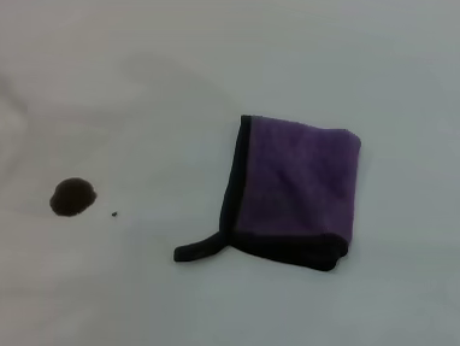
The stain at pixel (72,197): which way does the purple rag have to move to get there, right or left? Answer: Left
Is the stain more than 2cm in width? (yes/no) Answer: Yes
